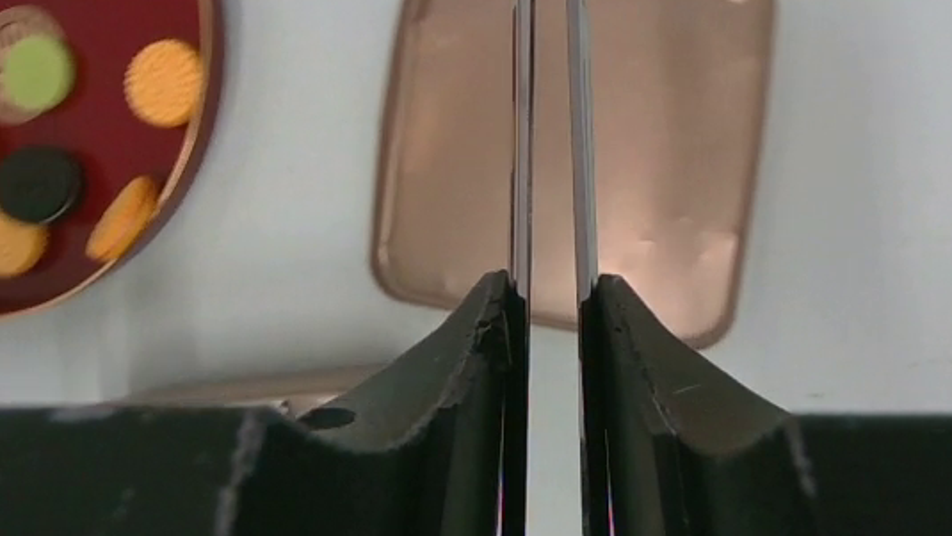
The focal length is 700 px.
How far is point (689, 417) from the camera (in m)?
0.074
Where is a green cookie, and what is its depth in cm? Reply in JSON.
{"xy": [40, 63], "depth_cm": 40.3}
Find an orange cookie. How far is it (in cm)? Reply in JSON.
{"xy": [166, 72], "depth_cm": 38.1}
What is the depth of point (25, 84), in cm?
40.4
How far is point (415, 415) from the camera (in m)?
0.076
